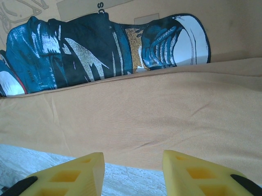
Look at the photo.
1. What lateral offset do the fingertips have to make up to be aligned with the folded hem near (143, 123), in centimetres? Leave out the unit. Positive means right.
1.1
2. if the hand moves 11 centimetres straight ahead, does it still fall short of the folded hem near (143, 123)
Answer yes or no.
No
